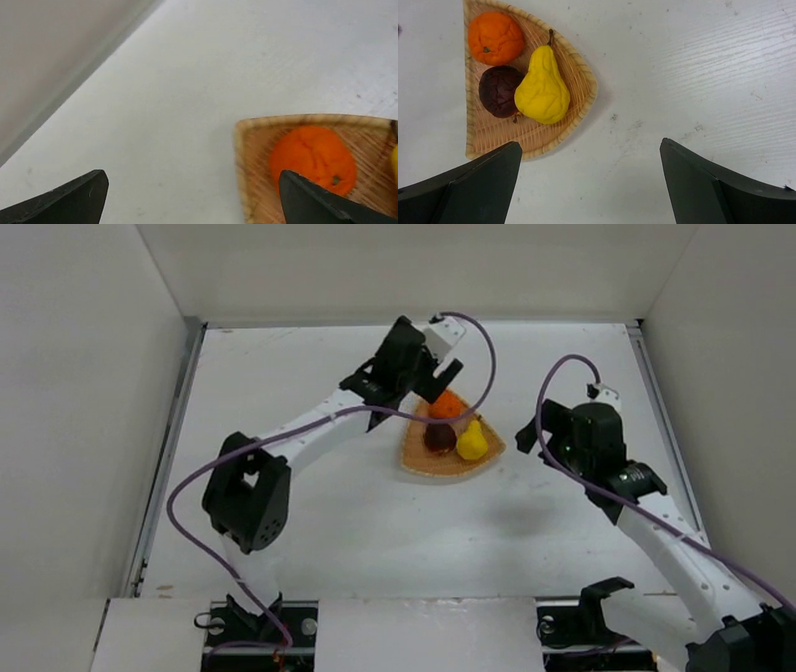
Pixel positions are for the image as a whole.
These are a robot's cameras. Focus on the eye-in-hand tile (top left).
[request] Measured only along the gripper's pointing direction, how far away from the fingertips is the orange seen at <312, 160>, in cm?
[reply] 5 cm
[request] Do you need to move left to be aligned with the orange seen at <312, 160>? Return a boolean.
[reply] false
